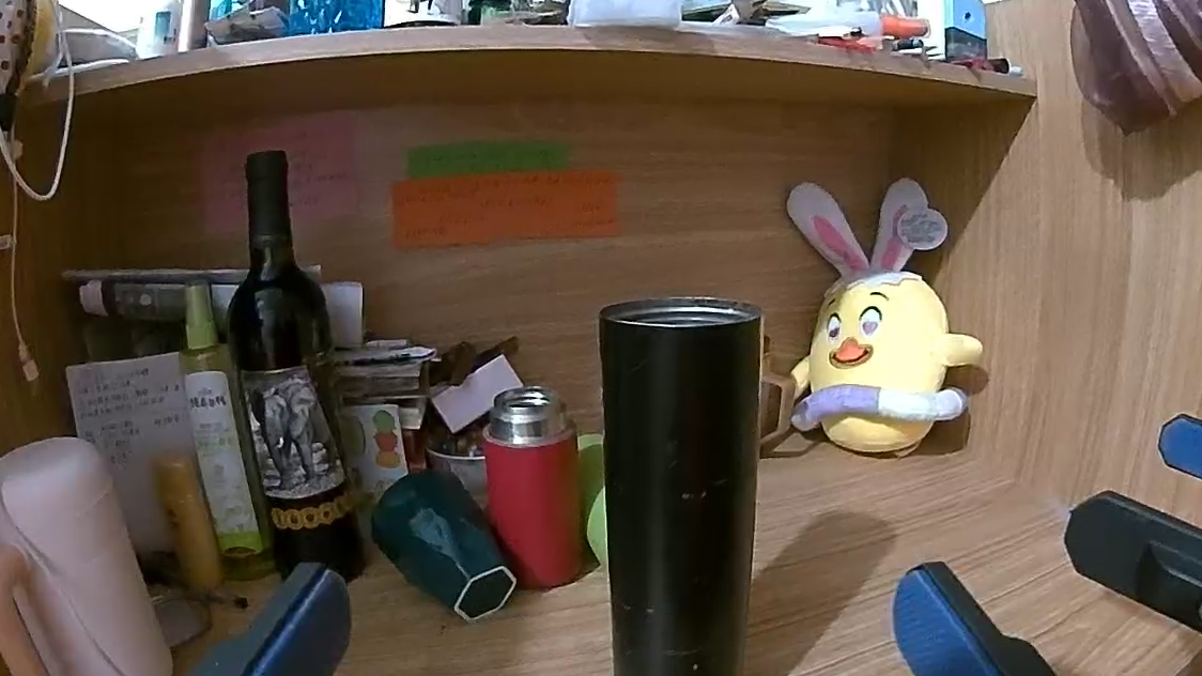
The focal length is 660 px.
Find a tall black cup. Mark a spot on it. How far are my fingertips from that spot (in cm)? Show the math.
Where the fingertips would meet: at (622, 555), depth ≈ 13.1 cm
Tall black cup: at (679, 364), depth ≈ 22.8 cm
Ahead = object depth − fingertip depth = 22.8 − 13.1 = 9.7 cm
Right of the fingertips ≈ 2.0 cm
Down from the fingertips ≈ -4.2 cm
Total distance = √(ahead² + right² + down²) = √(9.7² + 2.0² + (-4.2)²) = 10.8 cm
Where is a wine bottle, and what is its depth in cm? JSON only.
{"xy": [281, 335], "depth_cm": 36.8}
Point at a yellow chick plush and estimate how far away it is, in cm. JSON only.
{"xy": [869, 373], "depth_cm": 57.5}
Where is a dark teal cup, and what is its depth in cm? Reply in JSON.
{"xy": [430, 528], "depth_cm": 39.1}
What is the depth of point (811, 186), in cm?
63.7
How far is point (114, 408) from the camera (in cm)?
36.0
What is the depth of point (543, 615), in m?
0.40
